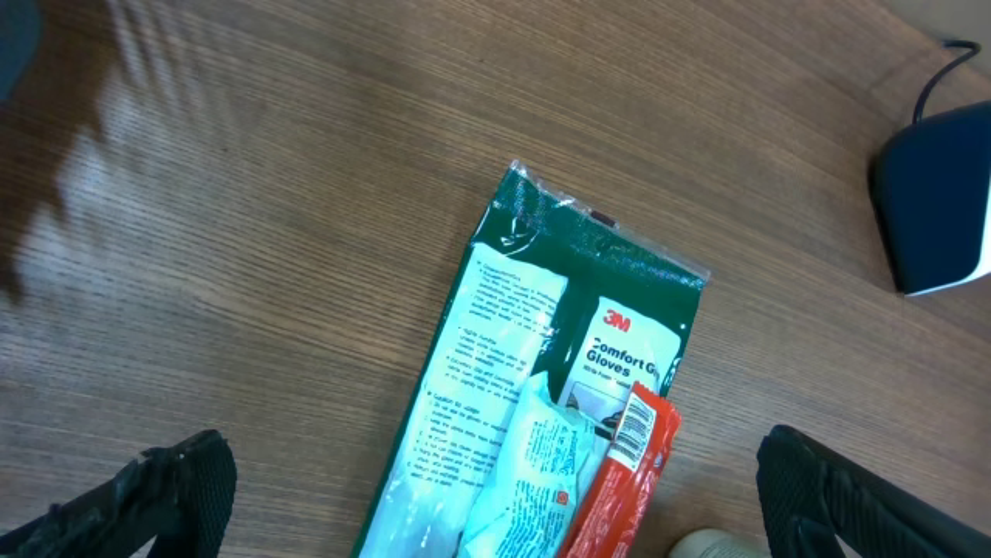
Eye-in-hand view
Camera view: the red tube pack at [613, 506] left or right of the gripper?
right
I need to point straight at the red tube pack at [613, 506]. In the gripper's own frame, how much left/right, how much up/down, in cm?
5.1 right, 11.0 down
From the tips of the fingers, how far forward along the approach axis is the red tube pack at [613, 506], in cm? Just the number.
8.0
